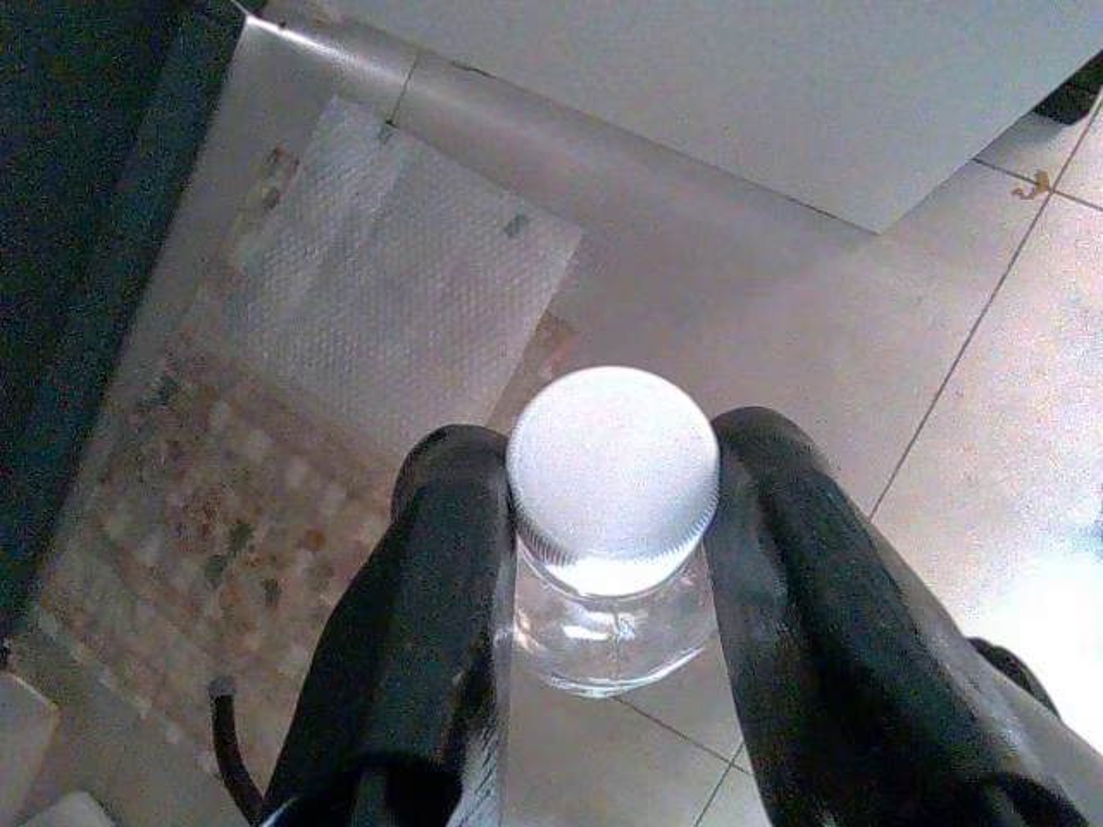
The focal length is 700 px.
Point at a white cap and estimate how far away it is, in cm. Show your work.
Pixel: (614, 452)
Edge pixels: (612, 367), (612, 595)
Apparent size = 595 − 367 = 228 px
Actual size ≈ 3.0 cm
Depth = focal length × actual size / apparent size = 700 × 3.0 / 228 = 9.2 cm
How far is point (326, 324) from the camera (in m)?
0.737
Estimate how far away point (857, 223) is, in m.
0.613
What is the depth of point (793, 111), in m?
0.488
